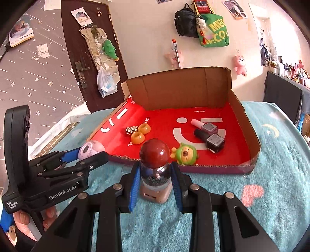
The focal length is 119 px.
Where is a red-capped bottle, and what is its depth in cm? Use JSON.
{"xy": [155, 164], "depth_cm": 9.8}
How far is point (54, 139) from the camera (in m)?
0.563
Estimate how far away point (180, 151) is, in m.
0.205
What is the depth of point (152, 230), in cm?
13.5
